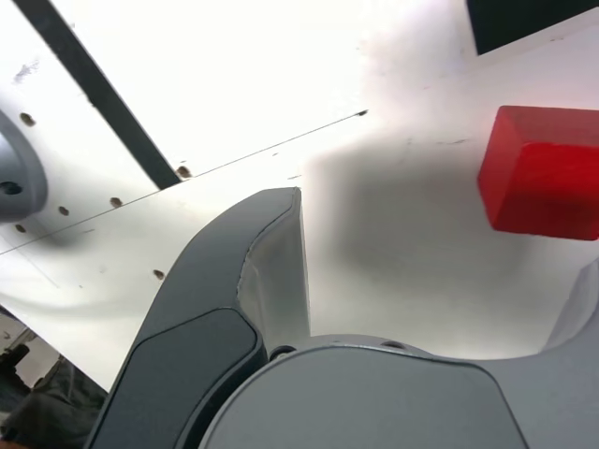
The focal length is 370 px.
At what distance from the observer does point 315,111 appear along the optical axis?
0.588 feet

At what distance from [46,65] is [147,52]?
65 millimetres

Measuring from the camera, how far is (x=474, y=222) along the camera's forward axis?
0.640ft

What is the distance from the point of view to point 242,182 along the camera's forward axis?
0.704ft

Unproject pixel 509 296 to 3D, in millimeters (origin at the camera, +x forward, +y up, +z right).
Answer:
(219, -43, 129)

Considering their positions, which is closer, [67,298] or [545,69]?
[545,69]

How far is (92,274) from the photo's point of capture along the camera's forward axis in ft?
1.006

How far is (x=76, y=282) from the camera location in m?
0.321

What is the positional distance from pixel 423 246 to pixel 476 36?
11.1 centimetres

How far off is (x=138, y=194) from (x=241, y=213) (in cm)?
16.2

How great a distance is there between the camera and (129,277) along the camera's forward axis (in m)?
0.297

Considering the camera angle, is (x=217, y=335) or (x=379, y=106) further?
(x=379, y=106)

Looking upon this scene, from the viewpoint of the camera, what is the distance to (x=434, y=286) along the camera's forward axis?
0.228m

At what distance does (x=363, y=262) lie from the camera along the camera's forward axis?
23.0 centimetres

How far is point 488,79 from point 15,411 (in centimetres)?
93.0

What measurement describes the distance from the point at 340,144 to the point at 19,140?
203 millimetres

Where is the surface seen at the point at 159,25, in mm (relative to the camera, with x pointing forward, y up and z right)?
(171, 95, -65)

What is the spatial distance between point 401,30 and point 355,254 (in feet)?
0.414

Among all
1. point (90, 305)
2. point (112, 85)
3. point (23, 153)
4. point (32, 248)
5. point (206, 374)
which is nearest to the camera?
point (206, 374)

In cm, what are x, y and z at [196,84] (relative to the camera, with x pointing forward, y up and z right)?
(18.5, 7.1, -5.1)

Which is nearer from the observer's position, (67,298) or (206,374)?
(206,374)

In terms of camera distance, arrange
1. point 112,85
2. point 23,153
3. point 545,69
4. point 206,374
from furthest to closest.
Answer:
point 23,153, point 112,85, point 545,69, point 206,374

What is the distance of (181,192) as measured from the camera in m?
0.229
